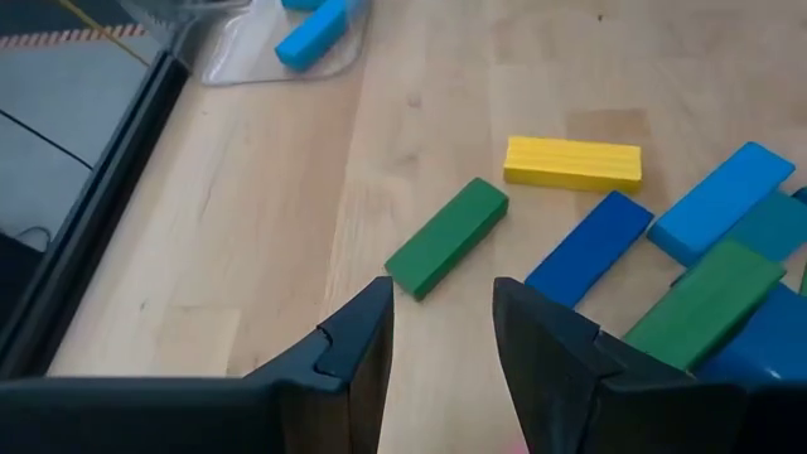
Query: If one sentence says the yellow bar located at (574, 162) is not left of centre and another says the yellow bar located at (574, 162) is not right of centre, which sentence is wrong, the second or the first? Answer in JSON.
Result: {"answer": "the second"}
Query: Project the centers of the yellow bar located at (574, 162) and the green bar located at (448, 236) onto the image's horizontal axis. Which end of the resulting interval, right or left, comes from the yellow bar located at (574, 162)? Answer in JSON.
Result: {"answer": "right"}
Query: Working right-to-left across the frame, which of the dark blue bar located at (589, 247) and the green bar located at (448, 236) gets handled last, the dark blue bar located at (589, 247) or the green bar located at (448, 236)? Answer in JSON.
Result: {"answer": "the green bar"}
